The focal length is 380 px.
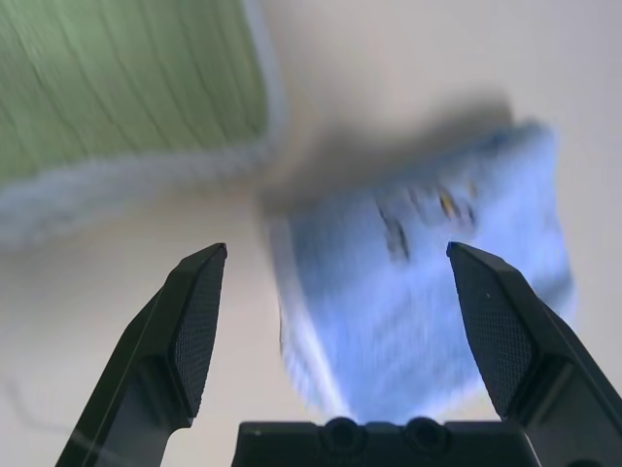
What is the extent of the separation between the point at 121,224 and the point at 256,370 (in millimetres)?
102

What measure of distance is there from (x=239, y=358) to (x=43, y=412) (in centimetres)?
9.0

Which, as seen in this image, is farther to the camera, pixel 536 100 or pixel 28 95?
pixel 536 100

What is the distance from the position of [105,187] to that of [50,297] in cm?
5.3

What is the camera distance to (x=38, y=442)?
0.560 ft

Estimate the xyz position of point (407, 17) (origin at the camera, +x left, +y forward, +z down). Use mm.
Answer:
(-57, 210, -119)

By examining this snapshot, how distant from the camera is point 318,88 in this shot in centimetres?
19.3

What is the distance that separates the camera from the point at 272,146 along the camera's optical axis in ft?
0.622

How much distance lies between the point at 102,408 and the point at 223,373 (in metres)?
0.139

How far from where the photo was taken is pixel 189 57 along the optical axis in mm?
171

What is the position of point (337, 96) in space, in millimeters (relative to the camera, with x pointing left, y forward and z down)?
(-17, 199, -71)

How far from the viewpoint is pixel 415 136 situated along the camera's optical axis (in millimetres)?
224

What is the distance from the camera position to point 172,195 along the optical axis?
0.582 ft

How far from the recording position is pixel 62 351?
169 mm

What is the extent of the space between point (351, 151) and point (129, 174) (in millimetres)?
111

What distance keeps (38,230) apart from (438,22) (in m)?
0.232

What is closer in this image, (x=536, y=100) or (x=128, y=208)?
(x=128, y=208)

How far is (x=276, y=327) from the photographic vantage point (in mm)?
208

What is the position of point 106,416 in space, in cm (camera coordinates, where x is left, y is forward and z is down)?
(3.5, 6.6, 3.2)

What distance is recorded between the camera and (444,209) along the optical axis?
0.592 ft
